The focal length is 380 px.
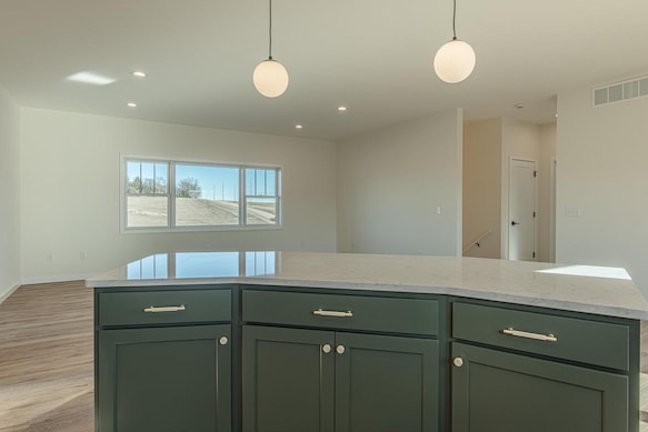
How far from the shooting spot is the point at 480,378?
1369 mm

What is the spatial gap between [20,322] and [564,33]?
6005mm

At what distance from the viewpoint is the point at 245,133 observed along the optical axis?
7829mm

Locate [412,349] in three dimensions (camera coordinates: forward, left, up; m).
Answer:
(1.47, -0.34, -0.51)

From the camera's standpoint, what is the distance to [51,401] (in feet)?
8.05

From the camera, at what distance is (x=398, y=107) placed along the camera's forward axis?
5.82m

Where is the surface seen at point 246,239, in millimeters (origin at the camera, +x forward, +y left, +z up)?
(7924, 1584, -476)

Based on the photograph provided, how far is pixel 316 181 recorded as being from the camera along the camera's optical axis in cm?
872

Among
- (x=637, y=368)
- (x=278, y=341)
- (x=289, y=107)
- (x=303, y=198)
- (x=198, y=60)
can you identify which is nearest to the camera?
(x=637, y=368)

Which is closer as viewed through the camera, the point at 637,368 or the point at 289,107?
the point at 637,368

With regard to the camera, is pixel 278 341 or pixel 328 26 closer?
pixel 278 341

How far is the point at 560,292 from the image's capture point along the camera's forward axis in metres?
1.29

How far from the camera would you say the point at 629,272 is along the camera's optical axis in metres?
4.34

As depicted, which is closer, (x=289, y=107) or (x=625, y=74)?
(x=625, y=74)

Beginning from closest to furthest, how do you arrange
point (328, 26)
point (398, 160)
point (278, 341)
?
point (278, 341)
point (328, 26)
point (398, 160)

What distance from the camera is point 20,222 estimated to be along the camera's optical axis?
6.02 m

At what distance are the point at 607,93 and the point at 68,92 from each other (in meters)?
6.85

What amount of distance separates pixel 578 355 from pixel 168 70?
449cm

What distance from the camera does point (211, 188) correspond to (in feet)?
24.8

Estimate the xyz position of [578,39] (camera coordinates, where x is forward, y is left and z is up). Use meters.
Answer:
(3.39, -2.31, 1.60)

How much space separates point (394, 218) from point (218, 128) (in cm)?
378

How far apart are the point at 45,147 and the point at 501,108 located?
7.20 m

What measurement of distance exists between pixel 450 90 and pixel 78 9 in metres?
4.04
